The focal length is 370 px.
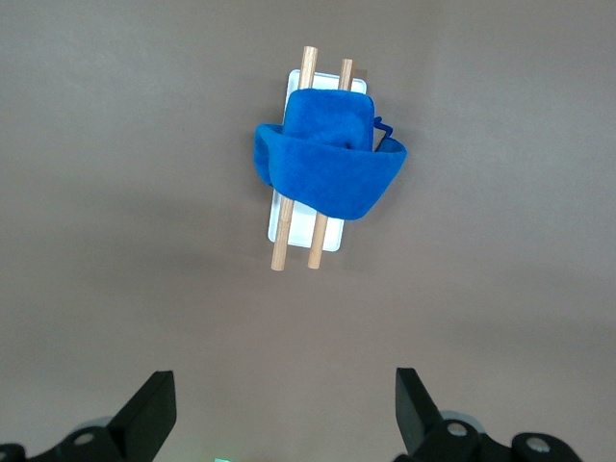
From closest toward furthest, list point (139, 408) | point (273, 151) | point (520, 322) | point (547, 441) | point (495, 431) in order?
1. point (547, 441)
2. point (139, 408)
3. point (273, 151)
4. point (520, 322)
5. point (495, 431)

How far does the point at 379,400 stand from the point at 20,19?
760mm

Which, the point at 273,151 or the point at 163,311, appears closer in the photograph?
the point at 273,151

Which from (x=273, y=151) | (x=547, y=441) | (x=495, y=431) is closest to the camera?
(x=547, y=441)

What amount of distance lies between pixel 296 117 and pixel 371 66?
183 millimetres

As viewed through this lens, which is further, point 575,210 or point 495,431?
point 495,431

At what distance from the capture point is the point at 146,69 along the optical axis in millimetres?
513

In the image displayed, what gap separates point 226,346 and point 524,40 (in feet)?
1.990

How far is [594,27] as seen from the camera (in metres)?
0.477

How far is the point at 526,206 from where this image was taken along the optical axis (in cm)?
52.5

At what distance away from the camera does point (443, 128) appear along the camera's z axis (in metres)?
0.510

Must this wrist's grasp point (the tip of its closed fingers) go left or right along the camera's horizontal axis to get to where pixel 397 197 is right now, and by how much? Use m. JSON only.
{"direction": "right", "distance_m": 0.134}

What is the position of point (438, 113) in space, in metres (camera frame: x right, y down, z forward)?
(0.174, -0.167, 0.507)

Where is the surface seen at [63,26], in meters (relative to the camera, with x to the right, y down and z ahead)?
(-0.339, -0.286, 0.507)

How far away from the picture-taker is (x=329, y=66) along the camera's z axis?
19.75 inches

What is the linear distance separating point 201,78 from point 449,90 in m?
0.338

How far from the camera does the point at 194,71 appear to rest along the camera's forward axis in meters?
0.510

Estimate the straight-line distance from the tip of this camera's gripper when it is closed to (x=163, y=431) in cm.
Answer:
5.3

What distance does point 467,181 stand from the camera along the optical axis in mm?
522

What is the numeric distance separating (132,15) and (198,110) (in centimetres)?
15.0

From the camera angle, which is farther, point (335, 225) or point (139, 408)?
point (335, 225)

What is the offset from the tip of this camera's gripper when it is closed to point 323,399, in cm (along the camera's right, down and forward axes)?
(3.1, 20.4, 43.6)

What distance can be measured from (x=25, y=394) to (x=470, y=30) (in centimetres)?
88.4

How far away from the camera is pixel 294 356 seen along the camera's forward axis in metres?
0.588

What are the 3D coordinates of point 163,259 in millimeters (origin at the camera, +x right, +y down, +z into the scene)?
(-225, 37, 566)

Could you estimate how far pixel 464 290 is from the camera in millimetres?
553

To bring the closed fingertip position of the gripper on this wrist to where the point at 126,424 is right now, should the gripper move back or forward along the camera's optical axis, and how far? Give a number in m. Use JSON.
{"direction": "back", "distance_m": 0.051}
